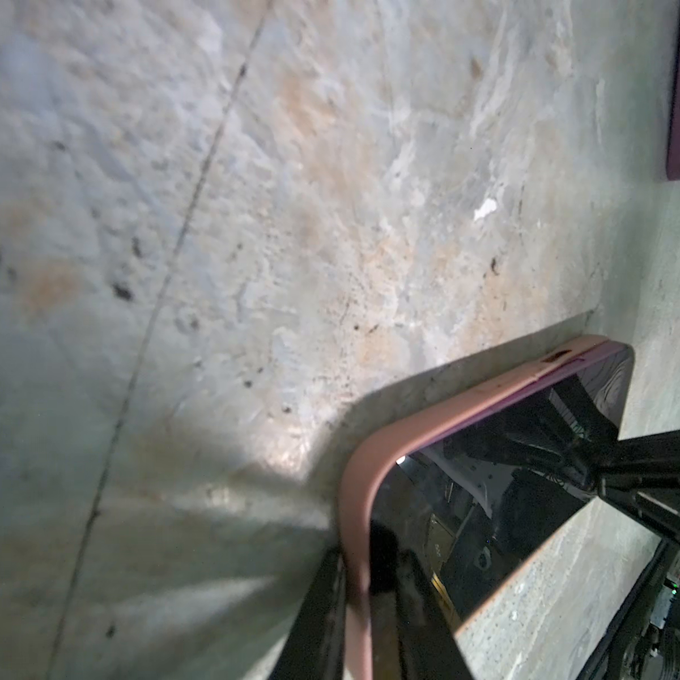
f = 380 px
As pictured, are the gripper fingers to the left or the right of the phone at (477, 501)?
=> left
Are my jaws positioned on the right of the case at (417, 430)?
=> nope
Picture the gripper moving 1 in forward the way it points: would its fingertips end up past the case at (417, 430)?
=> yep
